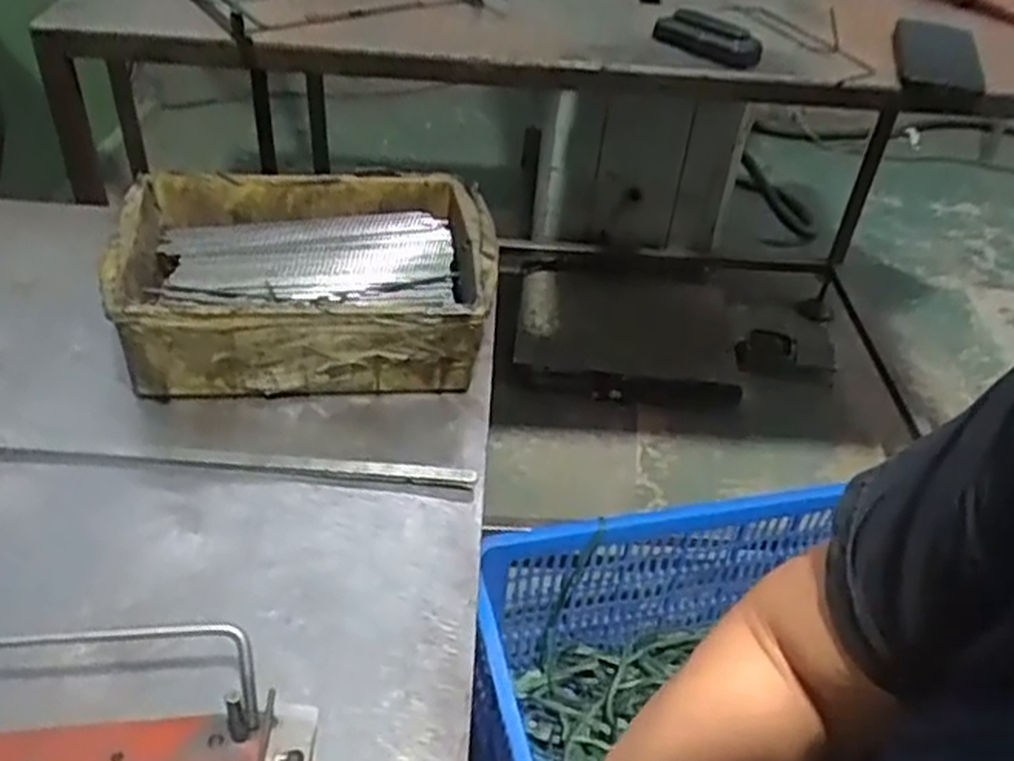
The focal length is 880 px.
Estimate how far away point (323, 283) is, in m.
0.59
